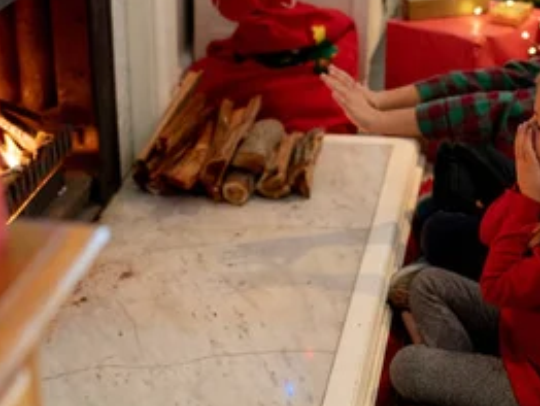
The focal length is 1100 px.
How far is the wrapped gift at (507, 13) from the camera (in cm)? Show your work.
Opposite edges: (488, 9), (530, 15)
Actual size ≈ 11.8 cm
Apparent size = sqrt((530 - 488)^2 + (15 - 9)^2) = 42 px
Distance from the camera = focal length * actual size / apparent size = 1100 * 11.8 / 42 = 309.0 cm
